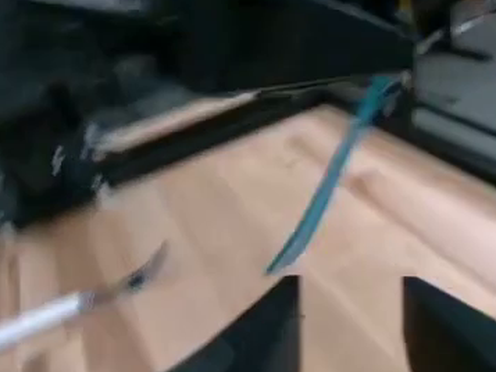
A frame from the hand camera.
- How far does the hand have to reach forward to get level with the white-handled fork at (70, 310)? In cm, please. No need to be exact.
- 22 cm
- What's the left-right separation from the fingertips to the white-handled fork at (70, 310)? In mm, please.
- 213 mm to the left
